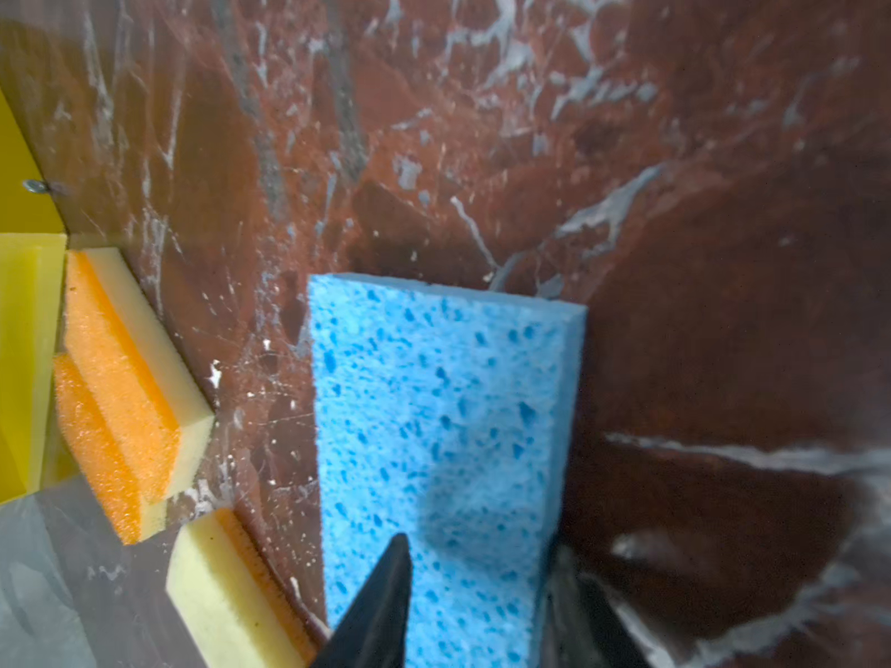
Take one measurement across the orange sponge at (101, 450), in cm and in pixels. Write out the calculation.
Real span: about 12.5 cm
Edges: (54, 367), (150, 535)
Span in pixels = sqrt((150 - 54)^2 + (535 - 367)^2) = 193 px
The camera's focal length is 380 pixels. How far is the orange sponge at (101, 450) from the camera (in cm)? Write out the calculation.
Depth = focal length * real span / span in pixels = 380 * 12.5 / 193 = 24.6 cm
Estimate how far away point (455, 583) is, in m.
0.093
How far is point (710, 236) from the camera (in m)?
0.067
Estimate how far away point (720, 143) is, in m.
0.063
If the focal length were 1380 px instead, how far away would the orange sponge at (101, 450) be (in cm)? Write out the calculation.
Depth = focal length * real span / span in pixels = 1380 * 12.5 / 193 = 89.4 cm
